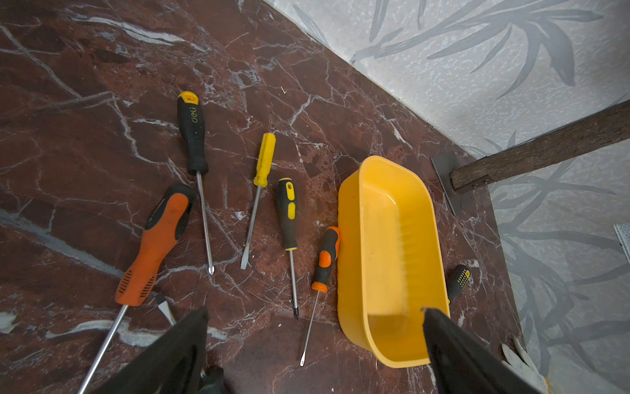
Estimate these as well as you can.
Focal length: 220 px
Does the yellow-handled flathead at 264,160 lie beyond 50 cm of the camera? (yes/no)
No.
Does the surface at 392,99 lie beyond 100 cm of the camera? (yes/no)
No.
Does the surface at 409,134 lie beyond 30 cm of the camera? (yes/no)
Yes.
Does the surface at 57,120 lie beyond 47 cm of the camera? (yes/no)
No.
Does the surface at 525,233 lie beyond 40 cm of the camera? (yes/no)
Yes.
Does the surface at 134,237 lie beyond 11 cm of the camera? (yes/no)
Yes.
